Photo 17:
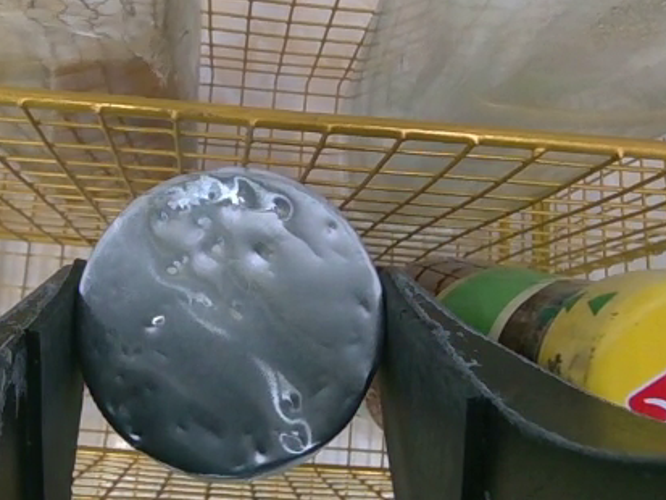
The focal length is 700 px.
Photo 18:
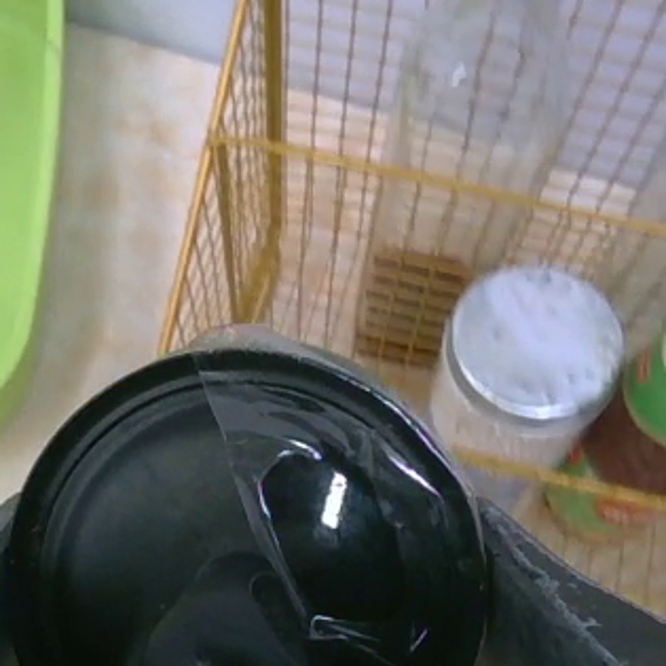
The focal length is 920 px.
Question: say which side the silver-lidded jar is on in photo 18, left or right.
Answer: right

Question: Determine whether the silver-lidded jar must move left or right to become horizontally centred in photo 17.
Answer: right

